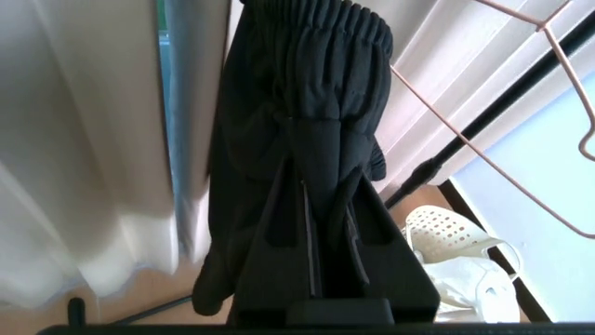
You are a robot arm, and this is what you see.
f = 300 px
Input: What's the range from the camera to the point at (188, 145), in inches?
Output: That's 20.8 inches.
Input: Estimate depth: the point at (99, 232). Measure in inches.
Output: That's 28.8 inches.
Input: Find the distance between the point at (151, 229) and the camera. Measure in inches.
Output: Looks like 31.8 inches.
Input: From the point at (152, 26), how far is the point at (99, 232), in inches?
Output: That's roughly 23.5 inches.
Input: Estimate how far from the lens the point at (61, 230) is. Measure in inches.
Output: The depth is 25.7 inches.
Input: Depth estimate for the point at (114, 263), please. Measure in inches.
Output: Looks like 35.5 inches.
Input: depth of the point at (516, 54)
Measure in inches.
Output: Close to 26.9 inches.
